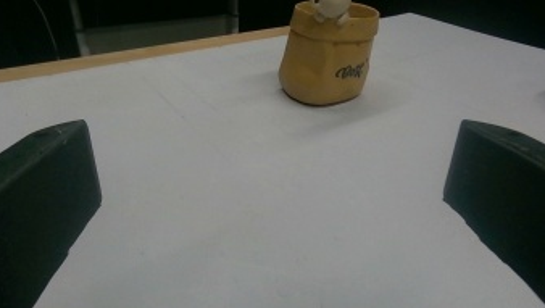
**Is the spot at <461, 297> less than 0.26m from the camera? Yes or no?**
yes

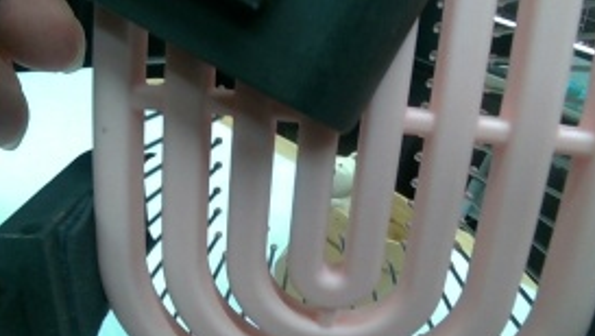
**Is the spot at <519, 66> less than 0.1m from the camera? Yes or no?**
yes

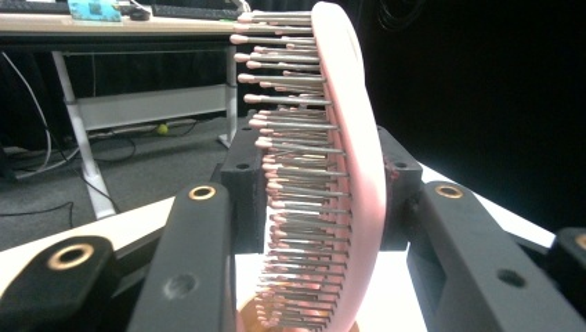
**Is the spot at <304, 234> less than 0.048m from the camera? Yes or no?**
no

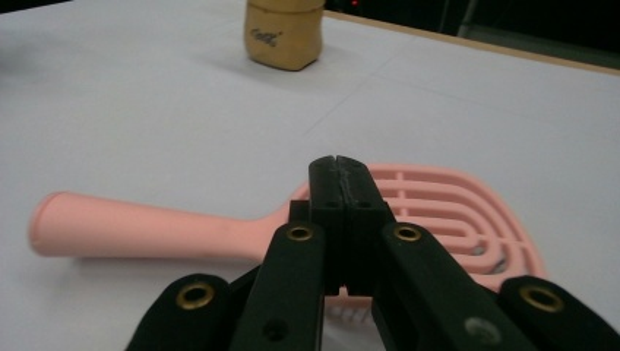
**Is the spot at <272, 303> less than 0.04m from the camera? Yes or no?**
no

